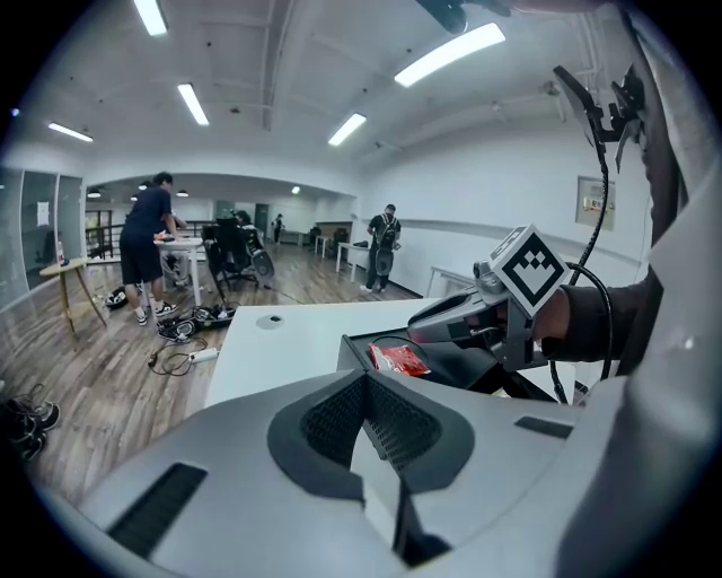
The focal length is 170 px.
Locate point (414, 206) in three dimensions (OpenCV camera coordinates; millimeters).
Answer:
(988, -1588, 3070)

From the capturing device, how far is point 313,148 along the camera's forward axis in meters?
3.421

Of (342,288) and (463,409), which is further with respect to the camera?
(342,288)

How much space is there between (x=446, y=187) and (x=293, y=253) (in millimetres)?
4675

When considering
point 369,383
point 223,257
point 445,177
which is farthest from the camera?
point 445,177

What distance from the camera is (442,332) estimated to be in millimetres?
190

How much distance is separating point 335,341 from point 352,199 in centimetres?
512.5

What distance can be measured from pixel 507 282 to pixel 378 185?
4557 millimetres

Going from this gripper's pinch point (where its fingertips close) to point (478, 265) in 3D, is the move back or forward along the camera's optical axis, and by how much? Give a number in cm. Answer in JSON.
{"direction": "forward", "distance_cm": 8.5}

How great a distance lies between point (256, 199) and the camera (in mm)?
3936

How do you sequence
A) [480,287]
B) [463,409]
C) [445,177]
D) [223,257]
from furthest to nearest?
[445,177] → [223,257] → [480,287] → [463,409]

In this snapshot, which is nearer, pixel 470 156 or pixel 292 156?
pixel 470 156

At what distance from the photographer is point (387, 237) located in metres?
2.808

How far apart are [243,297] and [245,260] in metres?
0.542

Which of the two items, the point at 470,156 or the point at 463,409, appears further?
the point at 470,156

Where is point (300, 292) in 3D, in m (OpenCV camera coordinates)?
(-0.983, 0.087, 2.558)

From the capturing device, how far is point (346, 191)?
434.3 centimetres

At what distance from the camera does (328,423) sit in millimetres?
66

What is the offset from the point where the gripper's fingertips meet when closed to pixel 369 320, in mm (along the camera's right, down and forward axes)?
(7, 36, 351)

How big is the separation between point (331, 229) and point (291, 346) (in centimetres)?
558.5

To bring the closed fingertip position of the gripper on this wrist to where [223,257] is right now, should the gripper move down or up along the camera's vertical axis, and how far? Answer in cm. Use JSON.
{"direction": "up", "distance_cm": 45.5}

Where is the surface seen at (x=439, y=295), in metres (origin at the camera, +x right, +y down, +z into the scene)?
(1.293, 0.135, 2.779)

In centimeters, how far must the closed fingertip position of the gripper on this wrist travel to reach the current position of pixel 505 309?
14.9

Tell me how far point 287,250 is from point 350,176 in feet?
9.823

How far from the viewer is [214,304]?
1.671m

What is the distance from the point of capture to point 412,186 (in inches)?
120.21

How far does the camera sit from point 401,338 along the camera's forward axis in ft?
0.868
